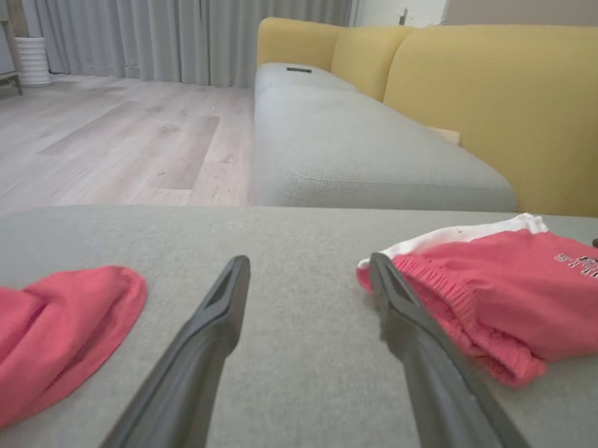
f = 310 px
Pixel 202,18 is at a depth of 3.164 metres.
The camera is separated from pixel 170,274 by 0.253 metres.
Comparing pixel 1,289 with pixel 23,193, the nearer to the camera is pixel 1,289.
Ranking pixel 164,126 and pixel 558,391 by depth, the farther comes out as pixel 164,126.
